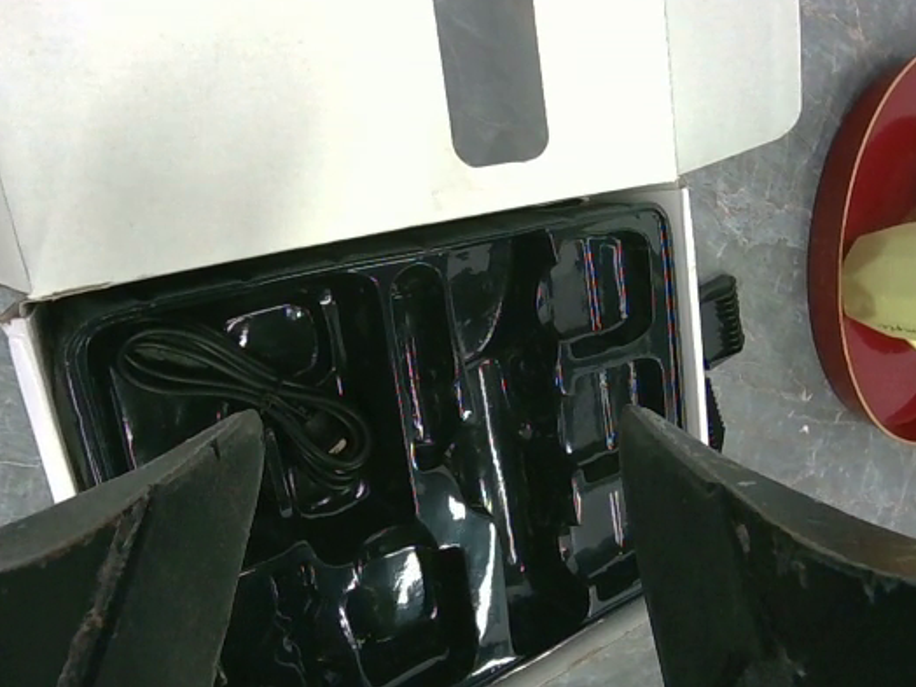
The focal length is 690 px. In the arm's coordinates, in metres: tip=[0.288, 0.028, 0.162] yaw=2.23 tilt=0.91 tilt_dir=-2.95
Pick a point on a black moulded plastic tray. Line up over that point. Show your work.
Black moulded plastic tray: at (493, 341)
Going straight down, the gripper lands at: (274, 363)
Gap right in the image ~ 0.095 m
Gap up in the image ~ 0.004 m
Image right, in the arm's axes = (cos(yaw), sin(yaw)) = (cos(2.23), sin(2.23)) = (-0.612, 0.790)
Image up, in the arm's axes = (-sin(yaw), cos(yaw)) = (-0.790, -0.612)
Move = gap right * image right + gap up * image up = 0.095 * (-0.612, 0.790) + 0.004 * (-0.790, -0.612) = (-0.061, 0.073) m
Target = tip + move = (0.288, 0.028) + (-0.061, 0.073) = (0.227, 0.101) m
Length of the move = sqrt((-0.061)**2 + 0.073**2) = 0.095 m
Already lined up (within 0.02 m)? 0.095 >= 0.02, so no
